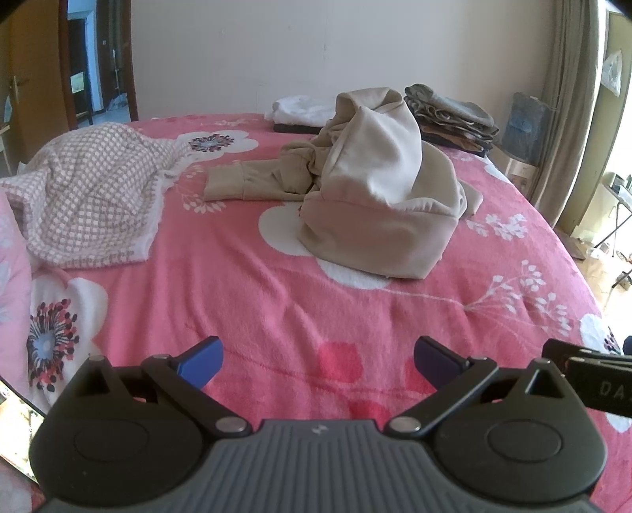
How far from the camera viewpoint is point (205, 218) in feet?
1.368

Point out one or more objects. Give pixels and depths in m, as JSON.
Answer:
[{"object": "bed", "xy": [244, 300], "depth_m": 0.318}, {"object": "hoodie", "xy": [375, 205], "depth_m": 0.329}]

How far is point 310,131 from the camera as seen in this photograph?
0.723 m

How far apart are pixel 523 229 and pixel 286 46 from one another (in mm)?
1499

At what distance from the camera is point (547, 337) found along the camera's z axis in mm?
292

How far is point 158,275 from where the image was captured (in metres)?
0.329

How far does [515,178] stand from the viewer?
141.2 cm

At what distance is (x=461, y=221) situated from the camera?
18.01 inches

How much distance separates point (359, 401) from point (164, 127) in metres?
0.959

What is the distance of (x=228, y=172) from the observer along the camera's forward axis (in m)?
0.496

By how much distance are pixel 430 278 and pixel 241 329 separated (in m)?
0.242

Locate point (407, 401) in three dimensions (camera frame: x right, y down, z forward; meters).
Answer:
(0.085, 0.120, 0.248)

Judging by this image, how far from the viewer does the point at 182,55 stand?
49.57 inches

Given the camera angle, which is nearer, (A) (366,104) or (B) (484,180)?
(A) (366,104)

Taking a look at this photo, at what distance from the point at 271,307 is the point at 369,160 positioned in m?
0.224

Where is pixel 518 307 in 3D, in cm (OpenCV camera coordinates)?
(27.3, 4.8, 32.9)

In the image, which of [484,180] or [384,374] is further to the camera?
[484,180]
